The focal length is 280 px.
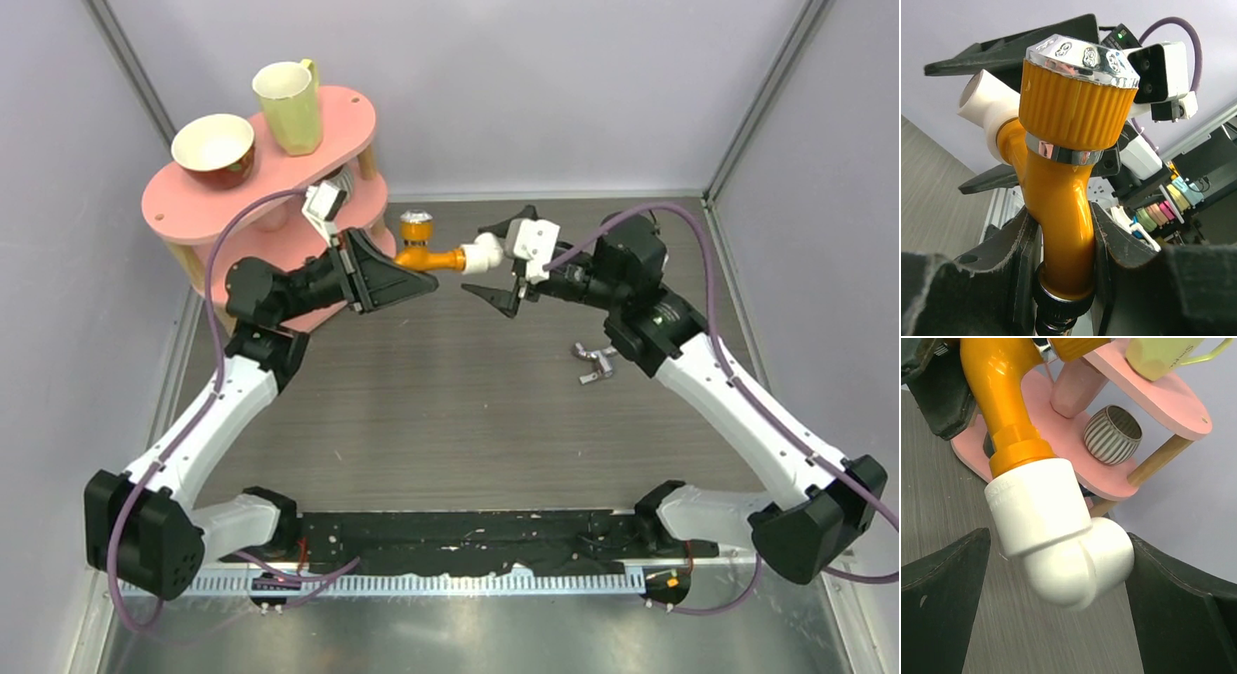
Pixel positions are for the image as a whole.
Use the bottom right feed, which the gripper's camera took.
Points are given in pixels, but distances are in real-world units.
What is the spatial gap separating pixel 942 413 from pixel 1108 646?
54.7 centimetres

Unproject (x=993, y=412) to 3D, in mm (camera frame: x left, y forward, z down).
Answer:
(30, 108, -38)

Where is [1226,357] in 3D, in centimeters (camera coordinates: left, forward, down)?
(-31.8, 56.1, -29.9)

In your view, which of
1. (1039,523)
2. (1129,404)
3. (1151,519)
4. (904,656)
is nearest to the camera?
(904,656)

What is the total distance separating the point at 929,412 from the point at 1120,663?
0.570 metres

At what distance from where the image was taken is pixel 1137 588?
0.119 metres

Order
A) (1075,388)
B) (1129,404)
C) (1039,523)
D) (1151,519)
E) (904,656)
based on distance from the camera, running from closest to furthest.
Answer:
(904,656) → (1039,523) → (1075,388) → (1151,519) → (1129,404)

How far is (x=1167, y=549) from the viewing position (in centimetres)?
65.9

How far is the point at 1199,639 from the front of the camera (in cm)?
6.7

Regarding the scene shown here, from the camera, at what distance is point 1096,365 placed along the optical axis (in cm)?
35.8

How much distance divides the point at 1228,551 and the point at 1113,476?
0.908ft

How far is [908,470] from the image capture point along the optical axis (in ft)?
1.687

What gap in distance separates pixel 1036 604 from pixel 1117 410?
38.9cm

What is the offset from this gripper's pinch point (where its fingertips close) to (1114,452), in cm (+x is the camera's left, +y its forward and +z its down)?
(-8.8, 33.0, -11.1)

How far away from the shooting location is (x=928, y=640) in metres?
0.082

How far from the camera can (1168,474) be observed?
0.661 meters

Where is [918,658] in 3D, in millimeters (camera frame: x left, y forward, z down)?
(44, 77, 44)

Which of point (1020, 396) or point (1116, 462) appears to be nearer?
point (1020, 396)

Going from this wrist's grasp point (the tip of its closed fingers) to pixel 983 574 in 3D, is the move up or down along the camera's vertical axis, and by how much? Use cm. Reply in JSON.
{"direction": "down", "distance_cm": 1.8}

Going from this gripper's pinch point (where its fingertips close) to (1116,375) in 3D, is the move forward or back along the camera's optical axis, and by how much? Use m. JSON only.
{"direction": "forward", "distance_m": 0.207}

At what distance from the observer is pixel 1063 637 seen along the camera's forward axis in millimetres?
503

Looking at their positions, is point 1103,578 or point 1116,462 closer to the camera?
point 1103,578

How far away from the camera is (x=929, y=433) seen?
0.584m

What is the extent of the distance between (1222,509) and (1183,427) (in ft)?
0.892

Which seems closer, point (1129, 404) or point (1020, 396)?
point (1020, 396)

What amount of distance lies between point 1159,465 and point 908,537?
45.0 cm

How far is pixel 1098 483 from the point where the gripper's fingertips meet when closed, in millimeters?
344
